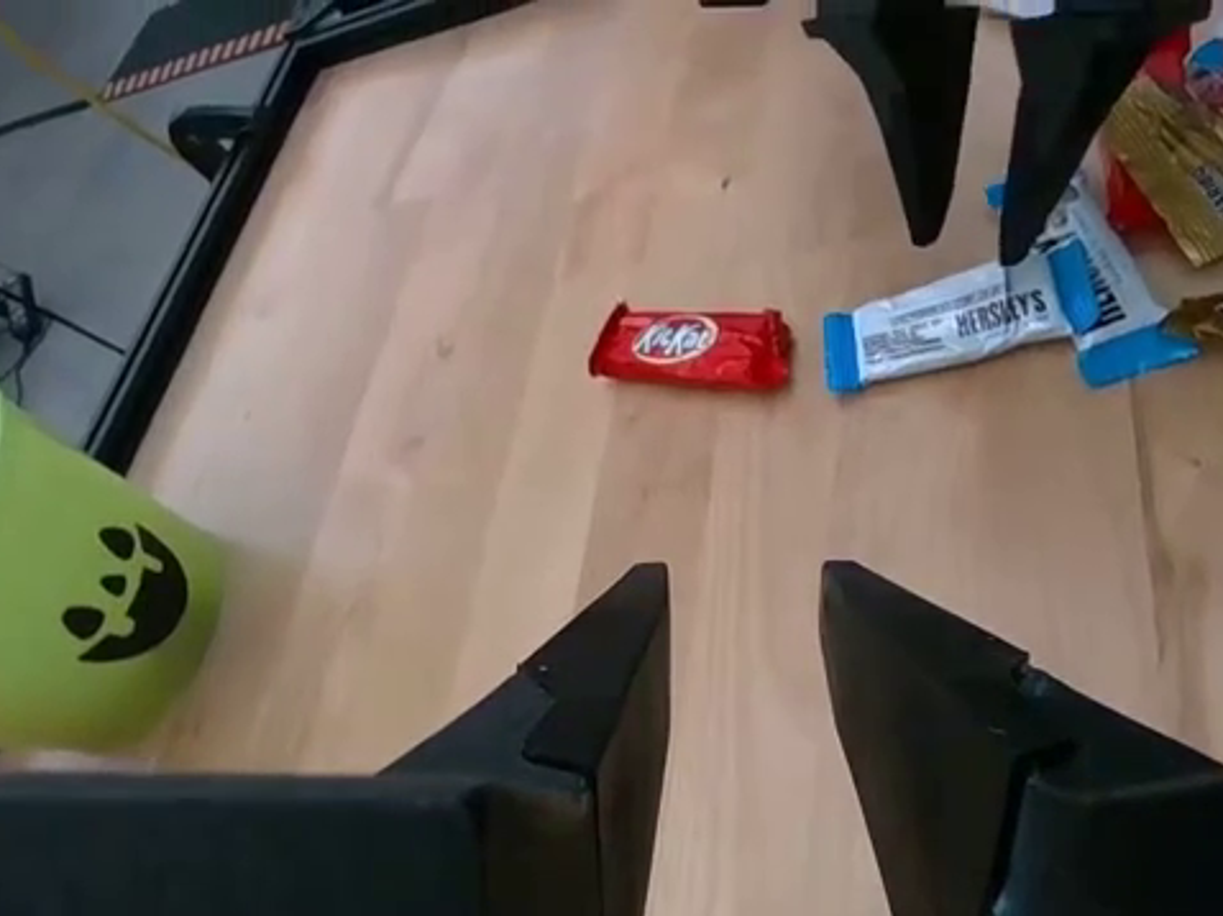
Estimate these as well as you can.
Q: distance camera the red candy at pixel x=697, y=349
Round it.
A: The camera is separated from the red candy at pixel x=697, y=349 by 32 centimetres.
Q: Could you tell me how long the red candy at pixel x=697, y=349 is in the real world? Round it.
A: A ruler laid along the red candy at pixel x=697, y=349 would read about 8 centimetres.
